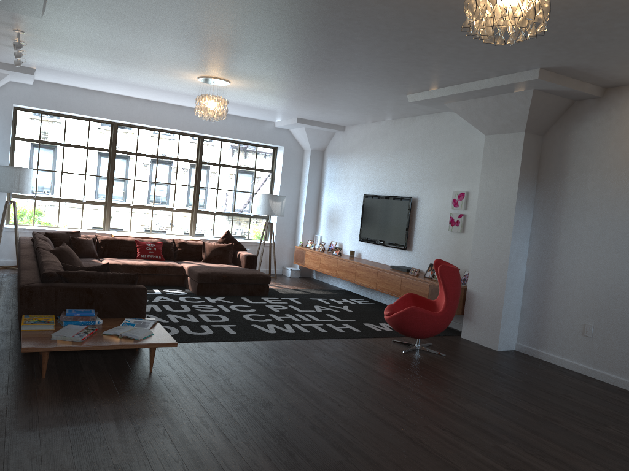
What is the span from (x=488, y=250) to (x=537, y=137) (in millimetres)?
1425

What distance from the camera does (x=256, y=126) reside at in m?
10.5

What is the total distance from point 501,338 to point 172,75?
5.33 m

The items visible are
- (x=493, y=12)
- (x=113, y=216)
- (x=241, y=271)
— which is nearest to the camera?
(x=493, y=12)

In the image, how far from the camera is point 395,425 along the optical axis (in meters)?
3.81

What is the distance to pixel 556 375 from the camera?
556cm

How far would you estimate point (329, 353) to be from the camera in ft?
18.0

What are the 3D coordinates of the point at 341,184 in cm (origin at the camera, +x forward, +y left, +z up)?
(1021, -51, 96)

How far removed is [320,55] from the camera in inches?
218

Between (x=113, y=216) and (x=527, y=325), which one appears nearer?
(x=527, y=325)

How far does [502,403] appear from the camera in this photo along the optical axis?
14.8ft

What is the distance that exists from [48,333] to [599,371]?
517 cm

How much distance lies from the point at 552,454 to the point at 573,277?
2764 mm

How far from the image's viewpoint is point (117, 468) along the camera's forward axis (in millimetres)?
2848

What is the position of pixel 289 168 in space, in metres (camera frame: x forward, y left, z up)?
(10.89, 0.51, 1.33)

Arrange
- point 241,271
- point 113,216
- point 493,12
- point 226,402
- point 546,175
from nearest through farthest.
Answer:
1. point 493,12
2. point 226,402
3. point 546,175
4. point 241,271
5. point 113,216

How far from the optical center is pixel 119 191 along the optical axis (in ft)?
31.9

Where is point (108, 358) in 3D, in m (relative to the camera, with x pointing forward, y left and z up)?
(4.63, 1.75, -1.05)

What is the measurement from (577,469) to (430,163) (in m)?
5.27

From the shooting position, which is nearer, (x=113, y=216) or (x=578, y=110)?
(x=578, y=110)

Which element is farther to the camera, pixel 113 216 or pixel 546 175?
pixel 113 216

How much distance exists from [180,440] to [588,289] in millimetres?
4468

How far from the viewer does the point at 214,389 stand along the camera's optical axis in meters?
4.16
